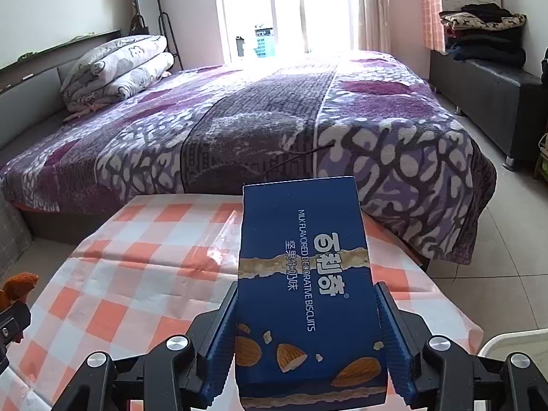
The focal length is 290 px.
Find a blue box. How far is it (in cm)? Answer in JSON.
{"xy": [309, 335], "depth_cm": 9.7}
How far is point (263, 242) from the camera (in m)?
0.118
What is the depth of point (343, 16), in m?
1.962
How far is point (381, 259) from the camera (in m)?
0.354
